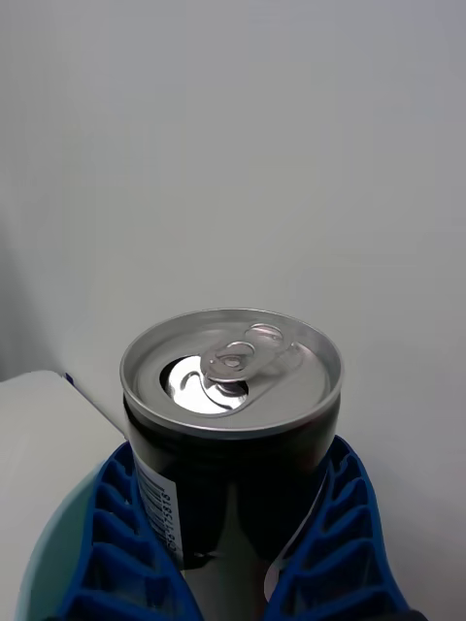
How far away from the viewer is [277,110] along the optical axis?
24.0 centimetres

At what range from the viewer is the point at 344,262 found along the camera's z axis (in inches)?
9.42

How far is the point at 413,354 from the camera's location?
22.5 centimetres

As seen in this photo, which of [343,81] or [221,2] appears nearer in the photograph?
[343,81]

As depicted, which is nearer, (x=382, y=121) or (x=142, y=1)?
(x=382, y=121)

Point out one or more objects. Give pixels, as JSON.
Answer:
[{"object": "can", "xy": [233, 374]}]

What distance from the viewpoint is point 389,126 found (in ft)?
0.648

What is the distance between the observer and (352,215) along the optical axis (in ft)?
0.743

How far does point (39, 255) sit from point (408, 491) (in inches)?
22.72

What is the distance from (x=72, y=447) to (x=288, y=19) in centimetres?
52.1

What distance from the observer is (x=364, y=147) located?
210mm

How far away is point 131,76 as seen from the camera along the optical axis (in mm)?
326

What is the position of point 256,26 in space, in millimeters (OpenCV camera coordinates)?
(17, -178, 233)

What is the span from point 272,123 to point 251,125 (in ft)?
0.057

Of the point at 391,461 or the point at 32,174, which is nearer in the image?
the point at 391,461

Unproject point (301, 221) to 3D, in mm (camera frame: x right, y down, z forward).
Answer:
(48, -61, 252)

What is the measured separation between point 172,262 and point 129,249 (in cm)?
7.2

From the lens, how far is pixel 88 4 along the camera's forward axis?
13.34 inches
